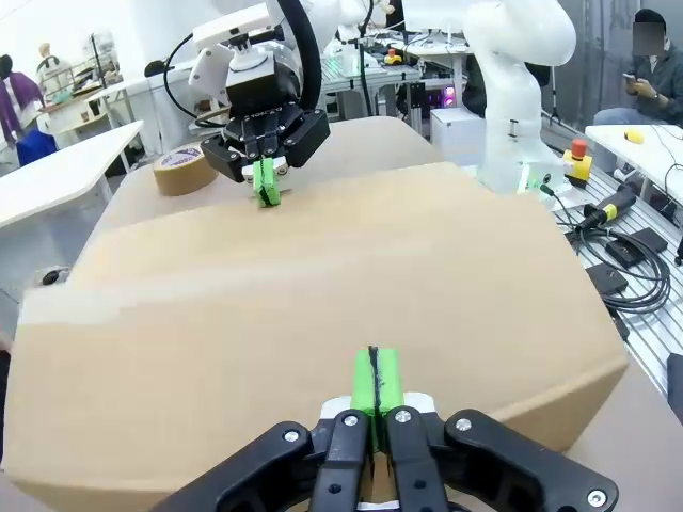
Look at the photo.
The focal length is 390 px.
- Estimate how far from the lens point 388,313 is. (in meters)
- 0.200 meters or so.
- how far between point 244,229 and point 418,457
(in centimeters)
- approx 22.9 centimeters
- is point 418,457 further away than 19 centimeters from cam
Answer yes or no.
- no
